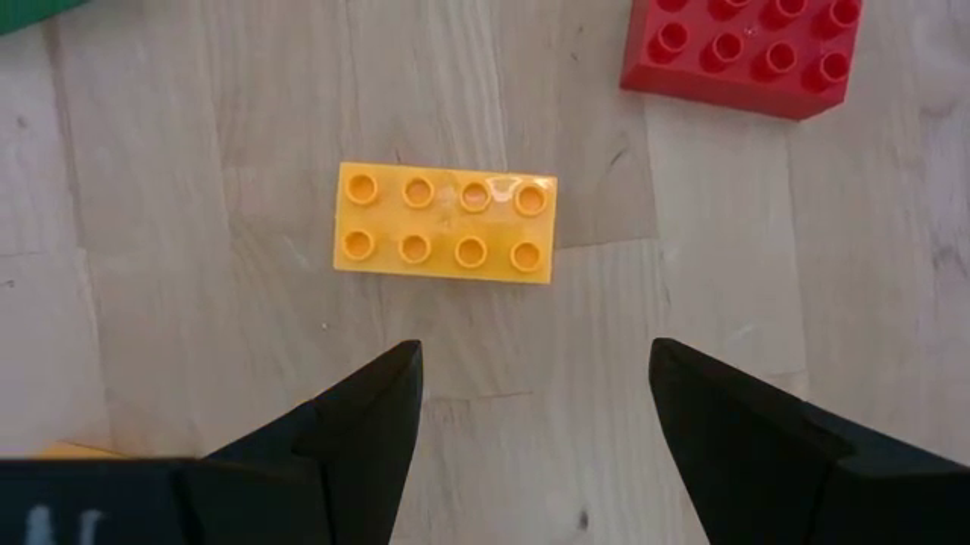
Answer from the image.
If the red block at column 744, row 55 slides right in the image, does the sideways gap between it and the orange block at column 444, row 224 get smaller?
no
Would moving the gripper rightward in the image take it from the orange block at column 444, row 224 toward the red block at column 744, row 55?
yes
